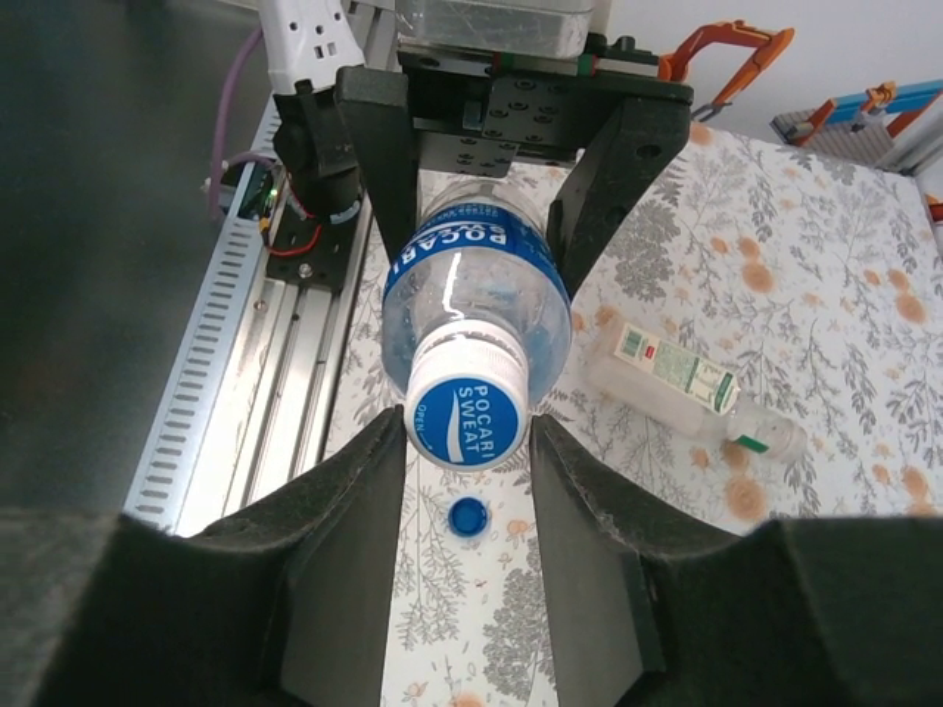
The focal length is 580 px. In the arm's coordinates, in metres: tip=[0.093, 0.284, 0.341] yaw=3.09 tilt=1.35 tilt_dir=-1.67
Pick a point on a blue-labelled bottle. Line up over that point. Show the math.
Blue-labelled bottle: pixel (475, 287)
Going straight down, the gripper lands at: (467, 425)
Gap right in the image ≈ 0.001 m
Gap up in the image ≈ 0.041 m
Image right, in the arm's axes = (cos(yaw), sin(yaw)) = (cos(3.09), sin(3.09)) = (-0.999, 0.052)
Image up, in the arm's axes = (-sin(yaw), cos(yaw)) = (-0.052, -0.999)
Move = gap right × image right + gap up × image up = 0.001 × (-0.999, 0.052) + 0.041 × (-0.052, -0.999) = (-0.003, -0.041) m
New position = tip + move = (0.093, 0.284) + (-0.003, -0.041) = (0.090, 0.243) m
Distance to move = √((-0.003)² + (-0.041)²) = 0.041 m
Already lined up (within 0.02 m)? 0.041 ≥ 0.02, so no
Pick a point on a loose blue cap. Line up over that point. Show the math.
Loose blue cap: pixel (467, 516)
Going straight down, the gripper lands at: (467, 425)
Gap right in the image ≈ 0.070 m
Gap up in the image ≈ 0.045 m (measured in the arm's xy plane; from this camera angle, the point appears below the landing spot)
Image right, in the arm's axes = (cos(yaw), sin(yaw)) = (cos(3.09), sin(3.09)) = (-0.999, 0.052)
Image up, in the arm's axes = (-sin(yaw), cos(yaw)) = (-0.052, -0.999)
Move = gap right × image right + gap up × image up = 0.070 × (-0.999, 0.052) + 0.045 × (-0.052, -0.999) = (-0.072, -0.041) m
New position = tip + move = (0.093, 0.284) + (-0.072, -0.041) = (0.021, 0.243) m
Distance to move = √((-0.072)² + (-0.041)²) = 0.083 m
Already lined up (within 0.02 m)? 0.083 ≥ 0.02, so no
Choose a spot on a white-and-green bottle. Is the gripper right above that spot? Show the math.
White-and-green bottle: pixel (685, 386)
Going straight down, the gripper lands at: (467, 425)
Gap right in the image ≈ 0.247 m
Gap up in the image ≈ 0.152 m
Image right, in the arm's axes = (cos(yaw), sin(yaw)) = (cos(3.09), sin(3.09)) = (-0.999, 0.052)
Image up, in the arm's axes = (-sin(yaw), cos(yaw)) = (-0.052, -0.999)
Move = gap right × image right + gap up × image up = 0.247 × (-0.999, 0.052) + 0.152 × (-0.052, -0.999) = (-0.255, -0.139) m
New position = tip + move = (0.093, 0.284) + (-0.255, -0.139) = (-0.162, 0.145) m
Distance to move = √((-0.255)² + (-0.139)²) = 0.290 m
Lined up (within 0.02 m)? 0.290 ≥ 0.02, so no
